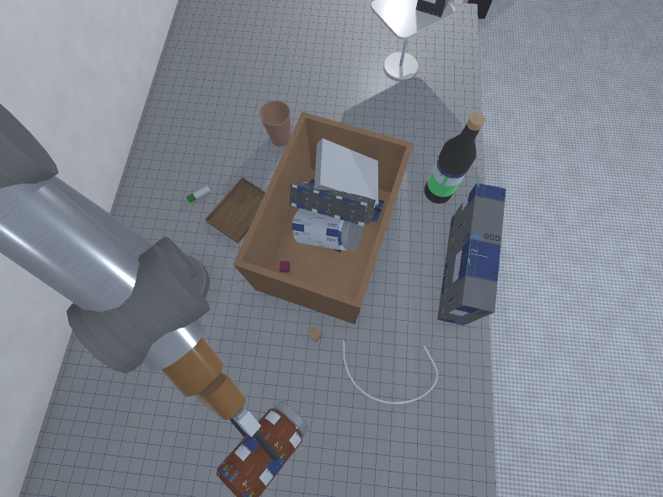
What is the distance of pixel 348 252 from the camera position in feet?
3.166

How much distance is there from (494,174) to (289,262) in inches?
50.82

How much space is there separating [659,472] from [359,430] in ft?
4.379

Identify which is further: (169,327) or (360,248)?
(360,248)

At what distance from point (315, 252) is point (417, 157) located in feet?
1.313

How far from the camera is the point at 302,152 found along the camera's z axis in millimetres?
904

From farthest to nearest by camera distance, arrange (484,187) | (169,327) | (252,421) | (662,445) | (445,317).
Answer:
1. (662,445)
2. (445,317)
3. (484,187)
4. (252,421)
5. (169,327)

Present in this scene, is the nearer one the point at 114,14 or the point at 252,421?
the point at 252,421

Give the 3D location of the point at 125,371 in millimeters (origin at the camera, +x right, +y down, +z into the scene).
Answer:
(-245, 146, 451)

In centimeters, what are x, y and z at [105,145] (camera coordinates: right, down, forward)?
(-58.0, -26.5, 97.1)

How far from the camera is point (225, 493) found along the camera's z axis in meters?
0.795

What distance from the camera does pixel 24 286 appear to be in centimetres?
76.5

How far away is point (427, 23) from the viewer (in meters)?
0.959

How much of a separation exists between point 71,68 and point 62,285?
680 mm

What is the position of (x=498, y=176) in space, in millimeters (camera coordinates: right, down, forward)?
(796, -343, 1790)

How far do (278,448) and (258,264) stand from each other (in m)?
0.402

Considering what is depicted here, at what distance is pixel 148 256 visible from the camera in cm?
45.3

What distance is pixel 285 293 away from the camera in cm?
83.6

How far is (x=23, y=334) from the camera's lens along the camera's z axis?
0.772m

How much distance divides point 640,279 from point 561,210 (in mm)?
427

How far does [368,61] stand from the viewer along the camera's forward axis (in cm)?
117.4

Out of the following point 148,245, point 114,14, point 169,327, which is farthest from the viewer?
point 114,14

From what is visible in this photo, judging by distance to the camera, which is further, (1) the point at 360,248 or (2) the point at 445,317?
(1) the point at 360,248
